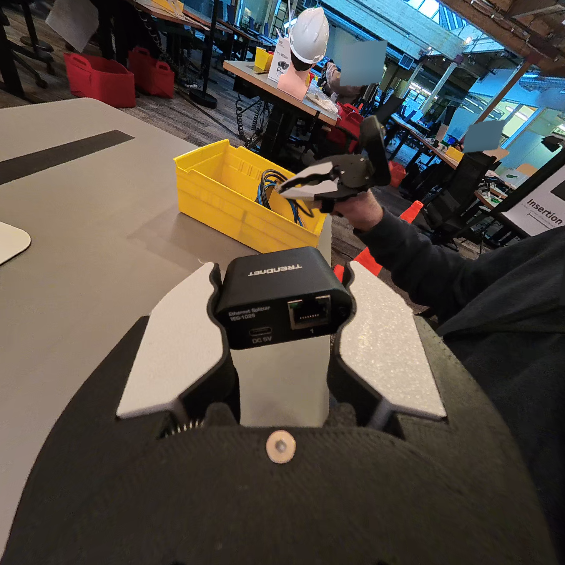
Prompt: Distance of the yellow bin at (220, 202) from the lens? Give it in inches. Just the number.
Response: 16.7

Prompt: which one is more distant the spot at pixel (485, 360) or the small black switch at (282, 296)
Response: spot at pixel (485, 360)

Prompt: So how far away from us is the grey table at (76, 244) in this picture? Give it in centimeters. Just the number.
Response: 34.6

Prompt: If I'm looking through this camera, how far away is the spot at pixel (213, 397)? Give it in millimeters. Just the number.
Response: 71

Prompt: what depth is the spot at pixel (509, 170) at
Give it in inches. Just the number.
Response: 102.4

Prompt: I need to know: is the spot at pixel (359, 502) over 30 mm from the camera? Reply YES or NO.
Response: YES

